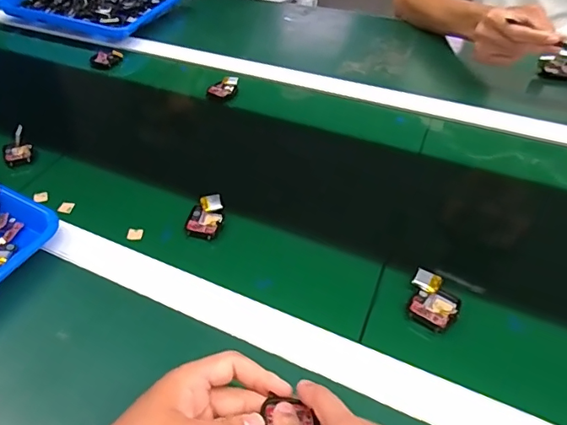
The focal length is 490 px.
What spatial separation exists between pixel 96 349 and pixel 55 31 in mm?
695

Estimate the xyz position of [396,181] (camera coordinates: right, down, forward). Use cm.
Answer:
(23.6, -7.1, 112.8)

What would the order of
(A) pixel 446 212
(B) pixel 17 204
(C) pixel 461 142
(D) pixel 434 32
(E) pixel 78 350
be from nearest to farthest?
(E) pixel 78 350, (B) pixel 17 204, (C) pixel 461 142, (D) pixel 434 32, (A) pixel 446 212

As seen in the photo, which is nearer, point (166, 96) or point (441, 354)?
point (441, 354)

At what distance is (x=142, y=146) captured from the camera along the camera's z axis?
1246 mm

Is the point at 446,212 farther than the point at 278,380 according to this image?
Yes

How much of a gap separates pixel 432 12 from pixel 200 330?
2.327ft

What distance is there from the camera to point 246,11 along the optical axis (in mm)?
908

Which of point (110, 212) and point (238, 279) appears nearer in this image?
point (238, 279)

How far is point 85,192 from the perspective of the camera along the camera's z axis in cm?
59.0

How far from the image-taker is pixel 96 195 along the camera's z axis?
1.961ft

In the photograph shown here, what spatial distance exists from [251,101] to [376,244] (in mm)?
575

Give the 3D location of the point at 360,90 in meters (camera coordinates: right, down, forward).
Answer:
(0.111, -0.185, 0.756)

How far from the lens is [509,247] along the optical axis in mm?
1117

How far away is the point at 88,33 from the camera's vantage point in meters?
0.817

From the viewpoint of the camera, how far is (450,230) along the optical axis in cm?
113.3

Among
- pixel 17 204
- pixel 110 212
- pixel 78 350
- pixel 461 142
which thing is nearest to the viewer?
pixel 78 350

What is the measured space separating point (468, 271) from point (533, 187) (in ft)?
0.702

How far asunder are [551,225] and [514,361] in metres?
1.007

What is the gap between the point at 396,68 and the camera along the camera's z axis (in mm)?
812

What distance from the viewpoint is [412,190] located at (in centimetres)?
112.7

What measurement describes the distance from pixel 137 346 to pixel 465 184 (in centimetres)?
86.0

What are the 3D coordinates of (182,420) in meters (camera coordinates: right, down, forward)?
(-0.064, 0.128, 0.304)
